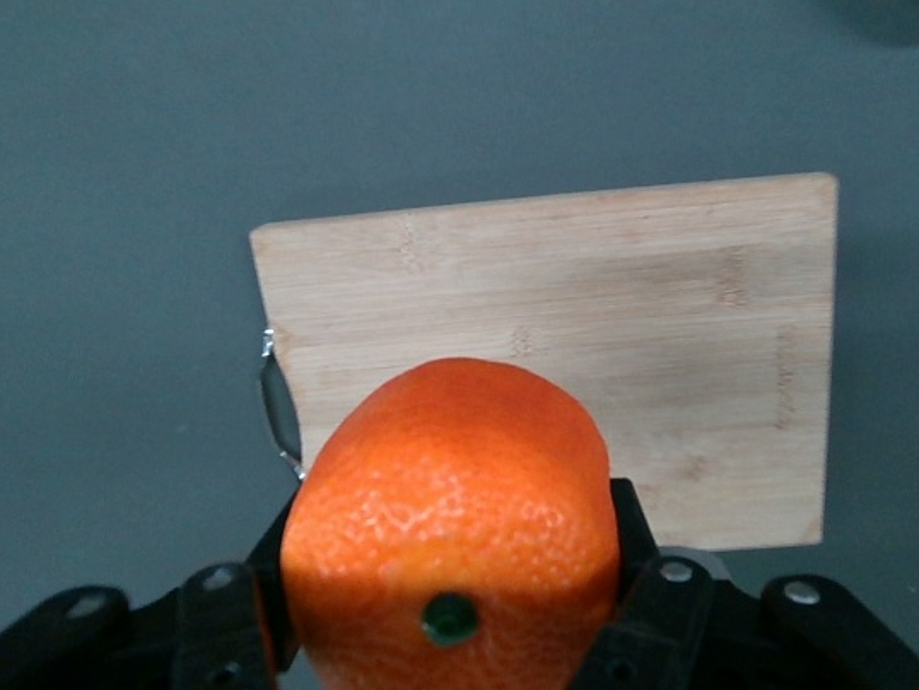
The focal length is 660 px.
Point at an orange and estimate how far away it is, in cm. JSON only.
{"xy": [448, 557], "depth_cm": 11.0}
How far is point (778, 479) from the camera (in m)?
0.41
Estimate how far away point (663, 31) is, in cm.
35.3
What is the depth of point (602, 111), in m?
0.37
